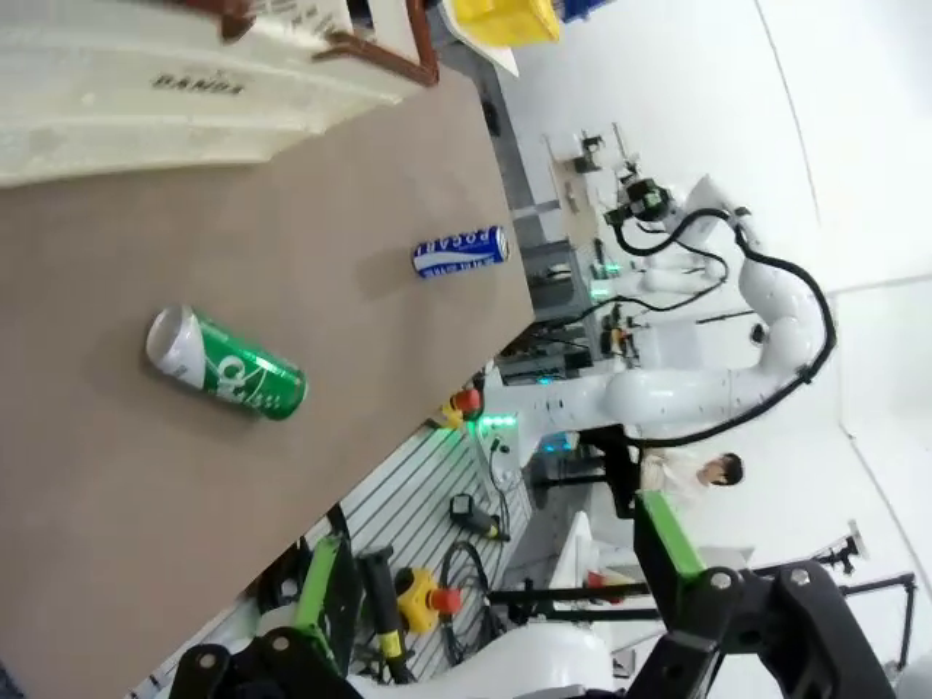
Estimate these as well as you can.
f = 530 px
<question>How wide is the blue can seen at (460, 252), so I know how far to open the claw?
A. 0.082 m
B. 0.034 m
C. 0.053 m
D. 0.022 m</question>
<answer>C</answer>
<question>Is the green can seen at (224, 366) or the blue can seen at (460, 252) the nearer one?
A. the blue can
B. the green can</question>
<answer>B</answer>
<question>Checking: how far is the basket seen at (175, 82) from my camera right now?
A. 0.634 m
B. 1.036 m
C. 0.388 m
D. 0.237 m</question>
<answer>D</answer>
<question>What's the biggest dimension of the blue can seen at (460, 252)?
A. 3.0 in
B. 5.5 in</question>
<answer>B</answer>
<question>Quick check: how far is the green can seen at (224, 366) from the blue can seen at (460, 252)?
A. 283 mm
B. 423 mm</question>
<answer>B</answer>
